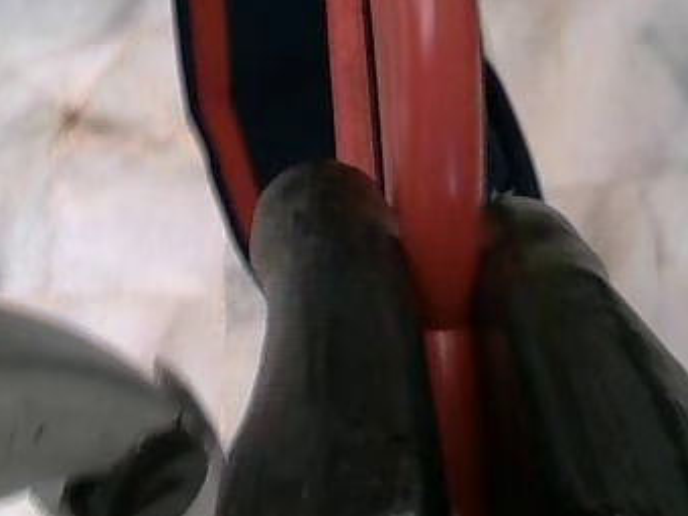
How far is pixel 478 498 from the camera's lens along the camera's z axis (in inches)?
3.05

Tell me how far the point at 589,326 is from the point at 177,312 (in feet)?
2.735

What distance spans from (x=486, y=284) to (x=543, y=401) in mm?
19

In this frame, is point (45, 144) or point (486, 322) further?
point (45, 144)

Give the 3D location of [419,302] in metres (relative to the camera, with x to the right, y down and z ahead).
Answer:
(0.008, 0.004, 0.081)

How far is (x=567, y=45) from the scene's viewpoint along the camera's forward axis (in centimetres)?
89.1

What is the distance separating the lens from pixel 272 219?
8.9 cm

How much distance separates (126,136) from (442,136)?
968 mm

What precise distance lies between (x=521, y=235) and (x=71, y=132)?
3.350 feet

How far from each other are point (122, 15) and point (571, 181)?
64.0 centimetres

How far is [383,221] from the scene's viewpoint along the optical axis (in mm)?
85

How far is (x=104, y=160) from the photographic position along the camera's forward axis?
989 millimetres

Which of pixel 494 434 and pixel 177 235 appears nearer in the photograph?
pixel 494 434

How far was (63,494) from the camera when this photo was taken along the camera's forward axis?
0.387 m

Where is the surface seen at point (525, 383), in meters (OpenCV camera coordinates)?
(0.015, 0.010, 0.067)

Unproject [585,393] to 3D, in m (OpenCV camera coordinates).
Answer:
(0.018, 0.010, 0.062)

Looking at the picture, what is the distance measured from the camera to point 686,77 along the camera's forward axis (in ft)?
2.775

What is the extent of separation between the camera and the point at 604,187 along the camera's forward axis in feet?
2.691

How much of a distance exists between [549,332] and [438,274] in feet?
0.051

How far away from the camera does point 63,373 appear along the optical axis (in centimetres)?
33.3
